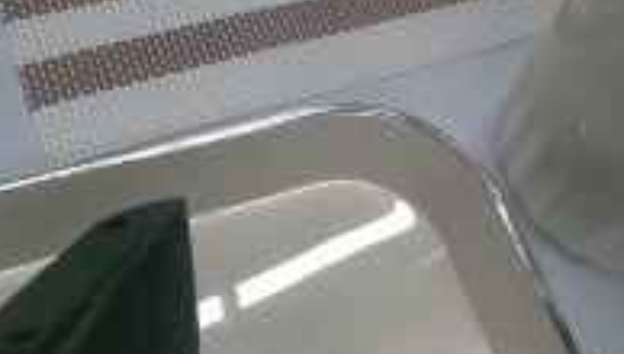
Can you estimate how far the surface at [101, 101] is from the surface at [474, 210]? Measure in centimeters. 8.3 cm
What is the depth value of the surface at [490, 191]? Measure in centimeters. 13.4 cm
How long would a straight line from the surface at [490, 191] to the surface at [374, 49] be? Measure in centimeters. 5.4 cm
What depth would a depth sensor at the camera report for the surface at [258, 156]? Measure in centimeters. 13.8 cm
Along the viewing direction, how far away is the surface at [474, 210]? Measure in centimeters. 13.9 cm
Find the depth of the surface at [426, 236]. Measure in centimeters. 14.8 cm
